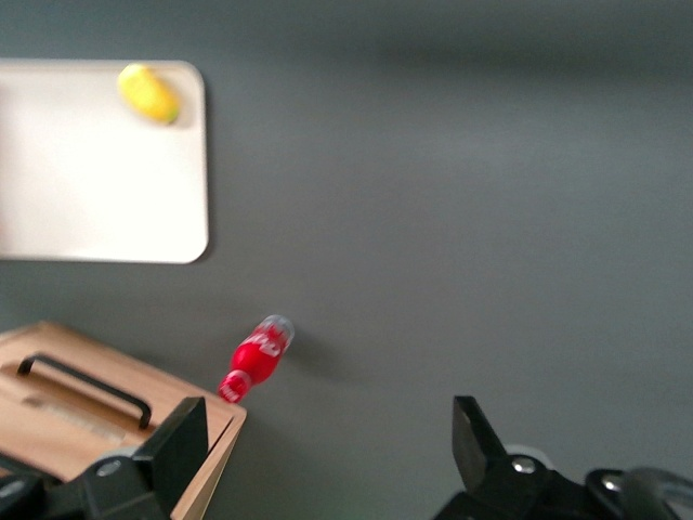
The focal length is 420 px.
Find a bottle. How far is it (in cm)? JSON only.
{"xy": [255, 358], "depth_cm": 49.1}
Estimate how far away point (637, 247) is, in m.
0.57
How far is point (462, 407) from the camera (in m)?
0.12
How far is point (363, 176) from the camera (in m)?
0.57
